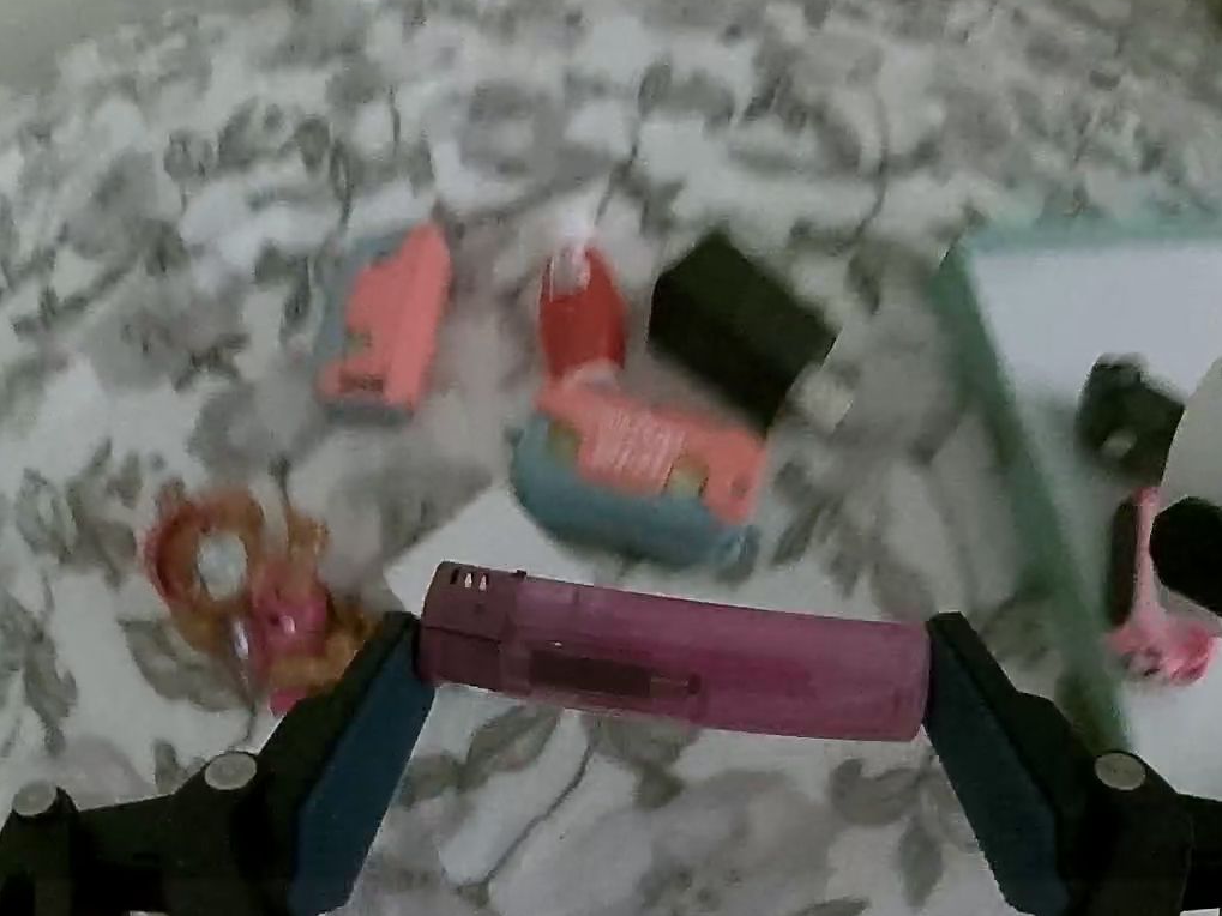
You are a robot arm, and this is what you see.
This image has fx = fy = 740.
Estimate the pink lighter at (x=581, y=645)'s real width, not how big it looks in the image. Give it in centimetres. Answer in JSON.
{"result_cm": 1.8}
